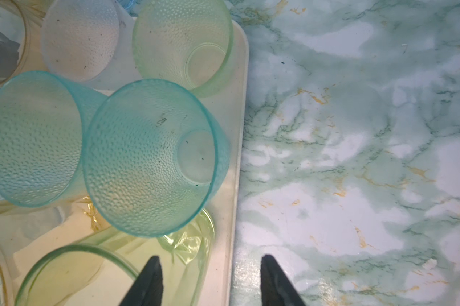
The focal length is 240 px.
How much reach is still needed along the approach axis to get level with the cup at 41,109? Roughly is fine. 80 mm
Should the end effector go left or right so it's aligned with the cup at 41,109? left
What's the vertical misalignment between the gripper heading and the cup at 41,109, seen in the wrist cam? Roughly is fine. 30 mm up
